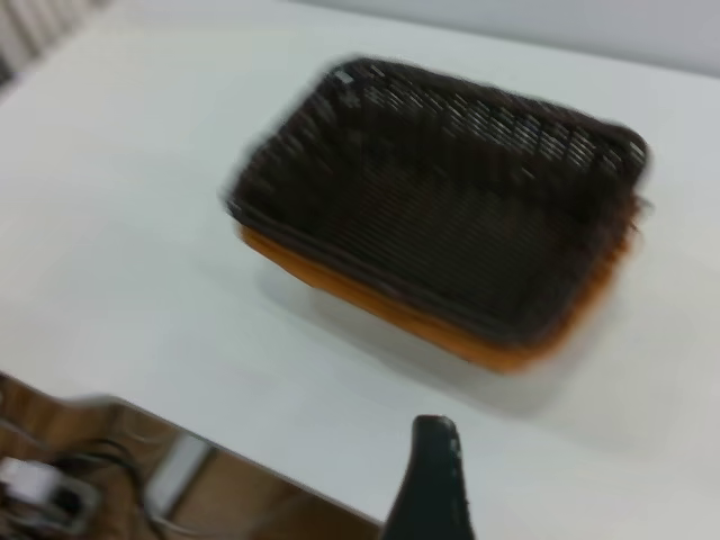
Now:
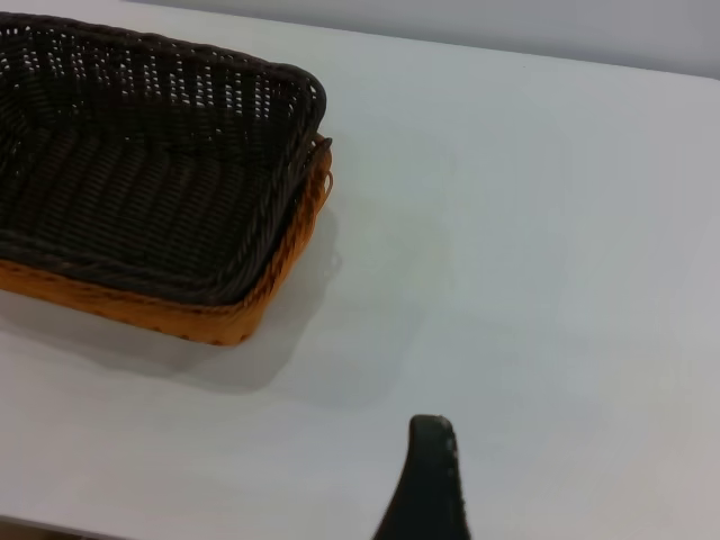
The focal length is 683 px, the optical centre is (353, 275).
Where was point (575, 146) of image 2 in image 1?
out of view
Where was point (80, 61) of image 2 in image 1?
[417, 103]
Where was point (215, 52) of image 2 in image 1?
[545, 106]
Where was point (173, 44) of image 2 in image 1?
[507, 97]
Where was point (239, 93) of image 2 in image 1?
[560, 145]
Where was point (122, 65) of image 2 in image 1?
[453, 110]
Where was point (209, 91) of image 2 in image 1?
[530, 140]
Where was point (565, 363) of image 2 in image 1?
out of view
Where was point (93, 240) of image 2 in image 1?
[402, 261]
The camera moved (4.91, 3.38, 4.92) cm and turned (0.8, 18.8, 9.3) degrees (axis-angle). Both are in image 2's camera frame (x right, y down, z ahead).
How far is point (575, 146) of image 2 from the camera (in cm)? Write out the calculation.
Match in image 1: out of view, so can't triangulate
Estimated depth ≈ 62.9 cm
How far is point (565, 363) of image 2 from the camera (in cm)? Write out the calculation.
Match in image 1: out of view, so can't triangulate
Estimated depth ≈ 50.9 cm
